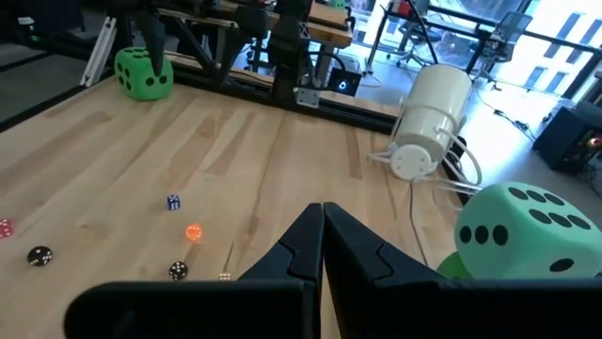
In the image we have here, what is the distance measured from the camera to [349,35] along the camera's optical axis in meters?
1.546

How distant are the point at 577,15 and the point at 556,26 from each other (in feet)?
0.682

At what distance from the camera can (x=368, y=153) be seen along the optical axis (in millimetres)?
613

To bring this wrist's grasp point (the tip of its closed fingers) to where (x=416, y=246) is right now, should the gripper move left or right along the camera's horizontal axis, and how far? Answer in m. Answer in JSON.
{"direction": "right", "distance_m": 0.153}

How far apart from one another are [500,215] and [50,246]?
0.431m

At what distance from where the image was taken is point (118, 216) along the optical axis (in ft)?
1.174

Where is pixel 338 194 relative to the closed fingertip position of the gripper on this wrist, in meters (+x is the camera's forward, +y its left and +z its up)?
(0.377, -0.051, -0.025)

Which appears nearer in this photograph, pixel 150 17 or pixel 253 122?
pixel 150 17

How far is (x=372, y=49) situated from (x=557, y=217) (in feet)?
12.804

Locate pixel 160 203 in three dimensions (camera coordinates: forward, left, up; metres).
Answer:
(0.388, 0.176, -0.047)

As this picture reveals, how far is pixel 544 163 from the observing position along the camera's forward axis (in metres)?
2.945

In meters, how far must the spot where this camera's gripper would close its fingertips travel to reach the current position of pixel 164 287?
0.078

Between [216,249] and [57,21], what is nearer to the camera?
[216,249]

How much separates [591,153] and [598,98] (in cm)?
99.5

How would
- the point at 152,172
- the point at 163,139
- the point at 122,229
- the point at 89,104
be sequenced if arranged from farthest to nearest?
the point at 89,104 → the point at 163,139 → the point at 152,172 → the point at 122,229

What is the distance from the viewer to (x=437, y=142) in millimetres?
525

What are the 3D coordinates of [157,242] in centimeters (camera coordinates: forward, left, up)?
(34.1, 15.8, -8.4)

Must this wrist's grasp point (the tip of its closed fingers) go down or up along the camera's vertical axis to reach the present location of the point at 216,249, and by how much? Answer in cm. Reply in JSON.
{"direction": "down", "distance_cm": 7.5}

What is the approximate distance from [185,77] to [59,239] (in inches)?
17.95

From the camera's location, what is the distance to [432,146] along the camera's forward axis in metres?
0.530

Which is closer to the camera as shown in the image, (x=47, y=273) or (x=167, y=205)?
(x=47, y=273)

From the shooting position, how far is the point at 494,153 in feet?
9.511

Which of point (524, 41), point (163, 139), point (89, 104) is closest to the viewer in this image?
point (163, 139)

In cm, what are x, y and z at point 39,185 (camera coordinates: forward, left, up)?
(36.9, 31.5, -2.2)

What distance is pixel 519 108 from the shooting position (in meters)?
3.859

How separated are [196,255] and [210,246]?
0.020 meters

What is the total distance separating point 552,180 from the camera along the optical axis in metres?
2.686
